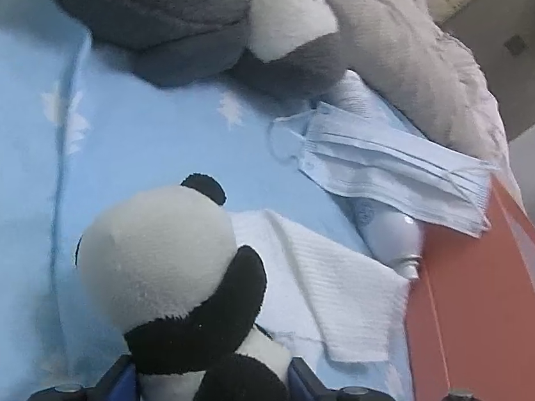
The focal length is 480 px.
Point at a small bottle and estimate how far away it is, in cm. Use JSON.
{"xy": [393, 237], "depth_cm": 38.2}
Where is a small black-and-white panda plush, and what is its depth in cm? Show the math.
Pixel: (162, 263)
Edge pixels: (135, 363), (263, 296)
Apparent span = sqrt((263 - 135)^2 + (363 - 296)^2) = 144 px
Real span: about 4.5 cm
Depth = focal length * real span / apparent span = 480 * 4.5 / 144 = 15.0 cm
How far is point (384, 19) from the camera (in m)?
0.59
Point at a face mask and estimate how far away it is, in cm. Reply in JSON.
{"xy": [354, 156], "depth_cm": 40.3}
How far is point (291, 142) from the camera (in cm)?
40.6
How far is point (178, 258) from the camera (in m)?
0.14
